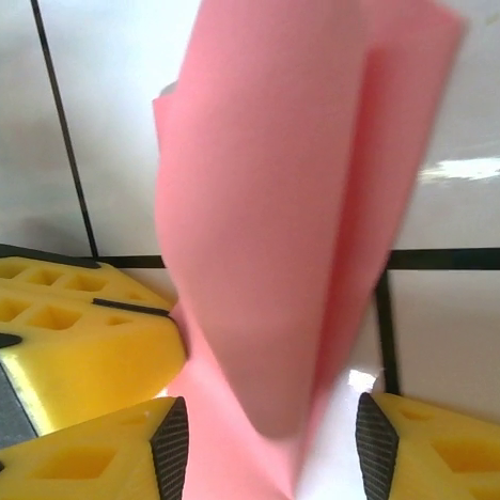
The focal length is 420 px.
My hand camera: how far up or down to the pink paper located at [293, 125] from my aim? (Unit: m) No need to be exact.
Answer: Up: 0.06 m
